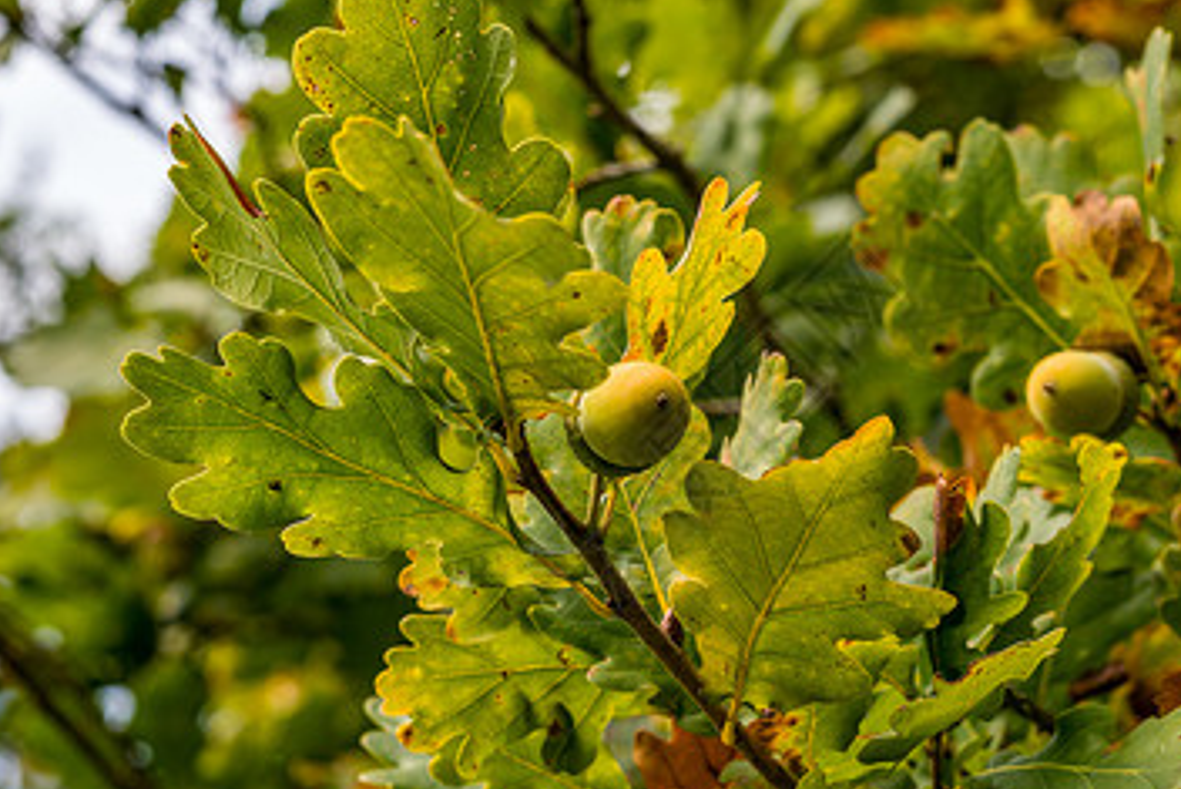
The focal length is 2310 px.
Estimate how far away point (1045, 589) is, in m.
0.456
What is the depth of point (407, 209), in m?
0.383
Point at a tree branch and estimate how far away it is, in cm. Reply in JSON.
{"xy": [696, 683], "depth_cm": 42.7}
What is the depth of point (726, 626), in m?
0.419
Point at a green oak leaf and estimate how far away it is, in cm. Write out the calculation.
Position in the image: (320, 461)
Opposite edges: (122, 370), (558, 579)
Size in the image = √((558 − 122)² + (579 − 370)²) = 484 px
True size ≈ 8.8 cm
Depth = focal length × true size ÷ size in the image = 2310 × 8.8 ÷ 484 = 42.0 cm
